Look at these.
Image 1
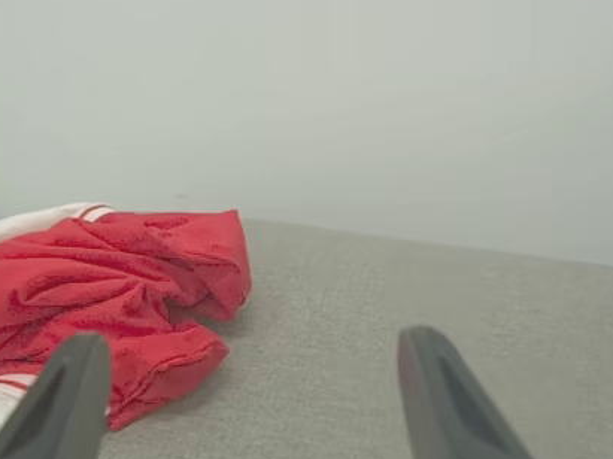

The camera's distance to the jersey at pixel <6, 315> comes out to thirty-one centimetres.
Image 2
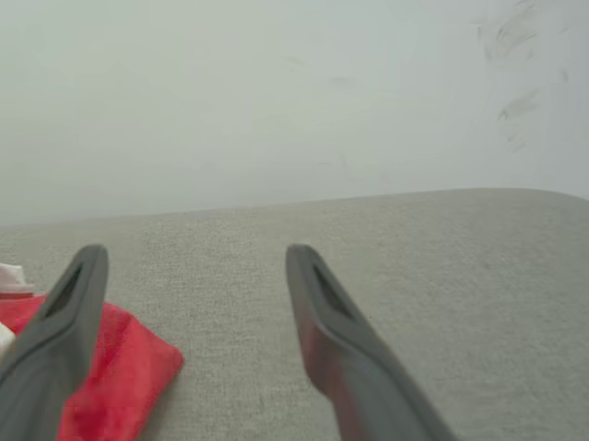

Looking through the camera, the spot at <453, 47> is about fifty-six centimetres away.
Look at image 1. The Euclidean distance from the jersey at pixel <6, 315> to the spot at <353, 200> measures forty-six centimetres.
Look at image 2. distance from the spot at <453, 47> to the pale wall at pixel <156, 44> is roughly thirty-four centimetres
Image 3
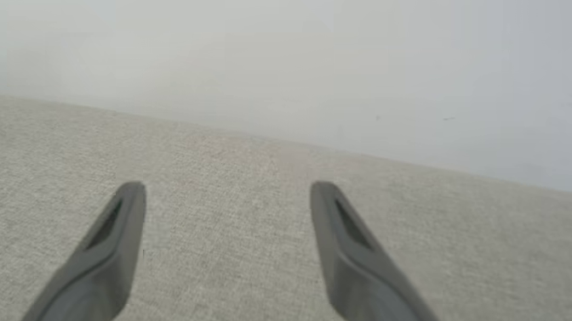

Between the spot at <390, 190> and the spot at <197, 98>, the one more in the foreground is the spot at <390, 190>.
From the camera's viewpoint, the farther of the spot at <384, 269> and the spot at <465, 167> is the spot at <465, 167>.
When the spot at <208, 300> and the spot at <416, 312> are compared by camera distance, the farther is the spot at <208, 300>.
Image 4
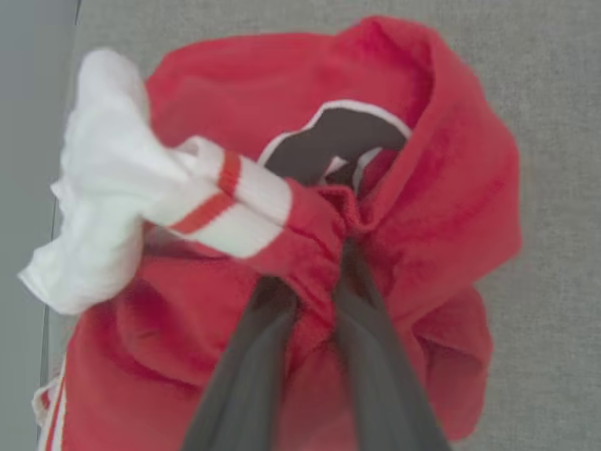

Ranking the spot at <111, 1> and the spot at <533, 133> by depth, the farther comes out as the spot at <111, 1>.
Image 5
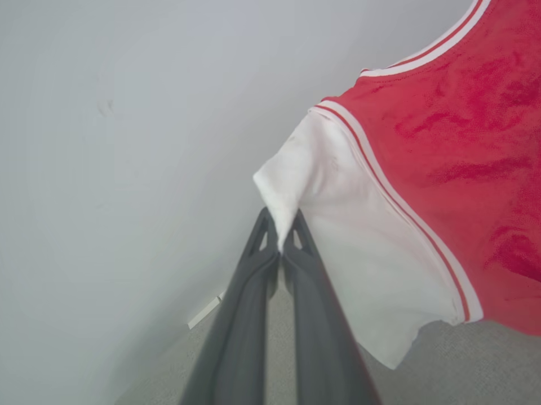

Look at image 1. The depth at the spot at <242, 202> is seventy-six centimetres.
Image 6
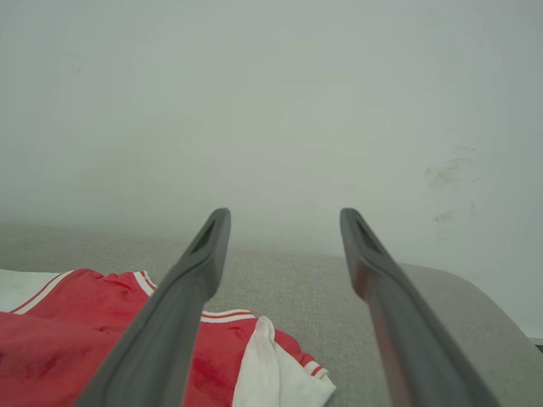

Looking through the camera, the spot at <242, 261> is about forty centimetres away.
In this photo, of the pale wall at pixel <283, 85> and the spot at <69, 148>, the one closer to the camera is the pale wall at pixel <283, 85>.
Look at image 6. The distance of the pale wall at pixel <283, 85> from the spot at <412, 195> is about thirty-four centimetres.
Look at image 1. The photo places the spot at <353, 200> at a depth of seventy-three centimetres.
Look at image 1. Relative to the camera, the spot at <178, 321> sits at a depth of thirty-eight centimetres.
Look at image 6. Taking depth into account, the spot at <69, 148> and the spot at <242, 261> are forty-seven centimetres apart.
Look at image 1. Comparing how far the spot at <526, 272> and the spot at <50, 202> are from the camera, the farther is the spot at <50, 202>.
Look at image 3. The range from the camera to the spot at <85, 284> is seven centimetres.
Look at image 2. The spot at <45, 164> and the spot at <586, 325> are fifty-six centimetres apart.
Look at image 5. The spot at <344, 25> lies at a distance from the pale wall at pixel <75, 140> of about thirty-nine centimetres.
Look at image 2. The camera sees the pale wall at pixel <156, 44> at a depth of fifty centimetres.
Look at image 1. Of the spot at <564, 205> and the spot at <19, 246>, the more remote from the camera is the spot at <564, 205>.
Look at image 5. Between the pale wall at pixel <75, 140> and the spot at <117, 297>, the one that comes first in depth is the pale wall at pixel <75, 140>.
